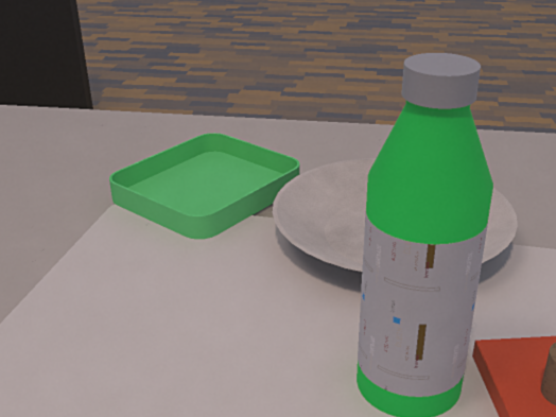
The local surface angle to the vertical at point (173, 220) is 0 degrees.
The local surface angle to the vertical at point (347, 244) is 90 degrees.
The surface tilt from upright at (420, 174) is 23 degrees.
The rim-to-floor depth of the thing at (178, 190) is 1.6 cm.
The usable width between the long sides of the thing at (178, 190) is 10.1 cm.
